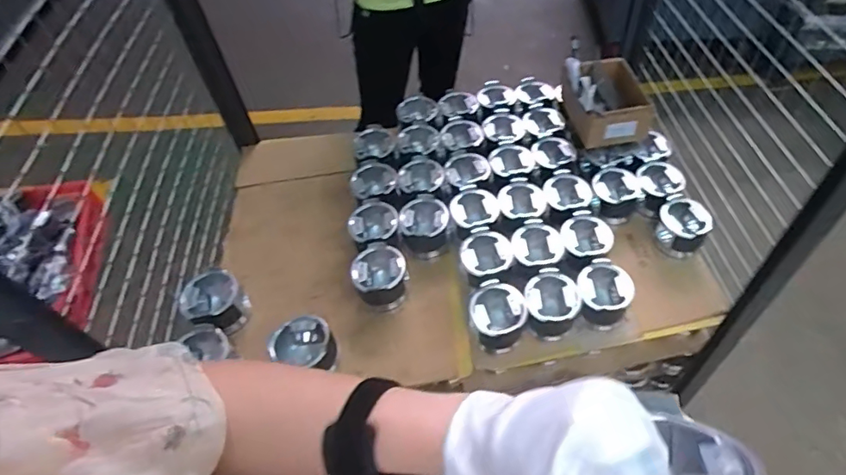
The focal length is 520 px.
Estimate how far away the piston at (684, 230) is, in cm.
108.1
